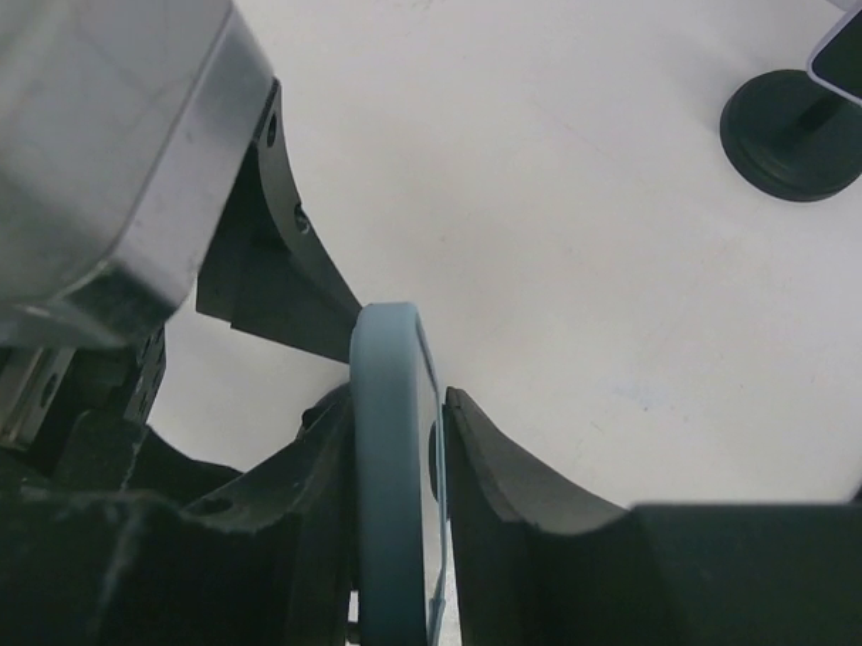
The distance from the gripper fingertips to the black phone stand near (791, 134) is what (inches)? Round it. Leave out the unit. -> 17
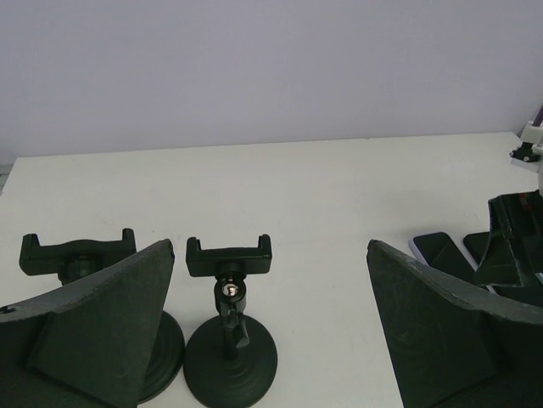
The distance from the gripper fingertips to the matte black phone stand near (231, 356) is what (inches)? Round it. Leave out the unit. -> 11
